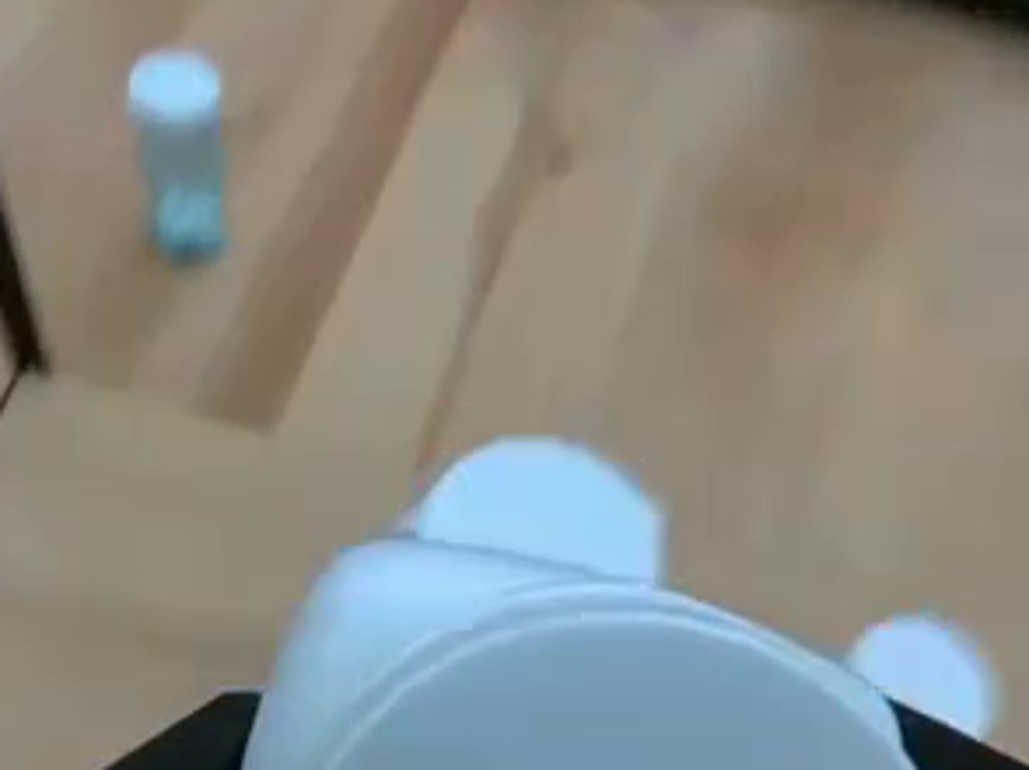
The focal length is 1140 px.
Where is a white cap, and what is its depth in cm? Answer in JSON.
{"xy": [173, 78], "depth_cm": 31.9}
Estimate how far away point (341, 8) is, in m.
0.435
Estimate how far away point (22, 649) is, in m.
0.248
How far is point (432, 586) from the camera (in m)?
0.089
